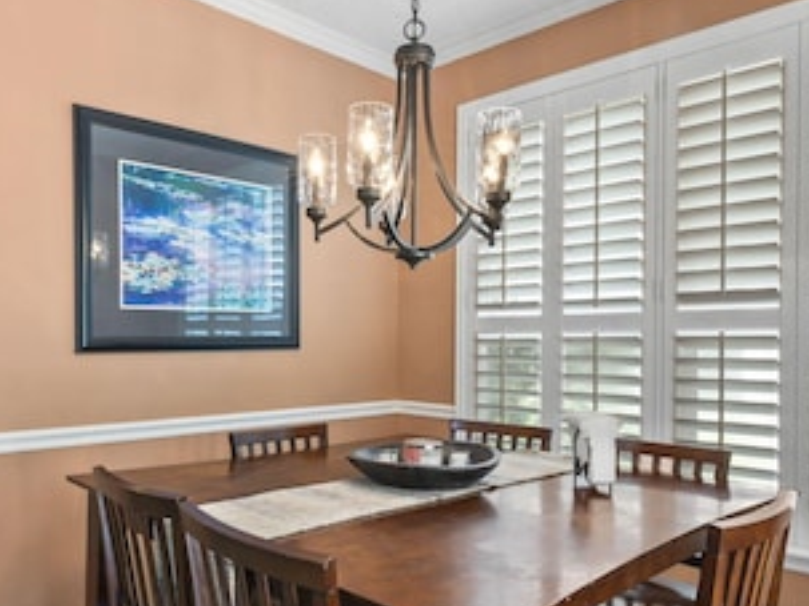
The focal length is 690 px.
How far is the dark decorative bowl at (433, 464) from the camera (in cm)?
181.4
